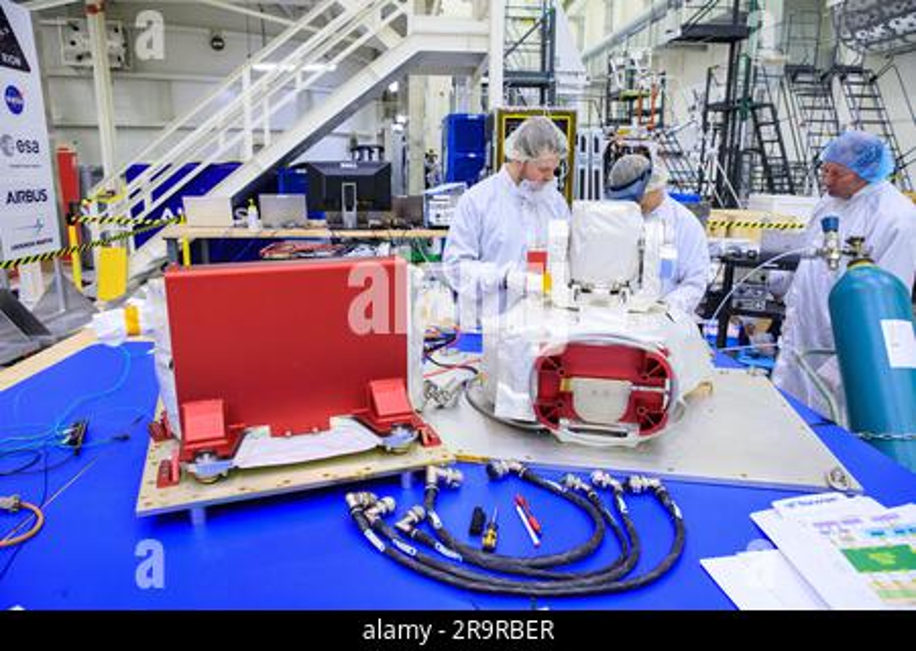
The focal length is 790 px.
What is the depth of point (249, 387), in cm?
181.2
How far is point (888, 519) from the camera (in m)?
1.652
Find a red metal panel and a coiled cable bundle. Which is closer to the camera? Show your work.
Red metal panel: at (288, 336), depth ≈ 181.0 cm
Coiled cable bundle: at (513, 568), depth ≈ 153.3 cm
Comparison: 153.3 < 181.0
Closer to the camera: coiled cable bundle
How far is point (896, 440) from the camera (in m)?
2.133
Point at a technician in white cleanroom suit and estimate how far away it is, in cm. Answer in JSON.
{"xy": [507, 216], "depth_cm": 301.9}
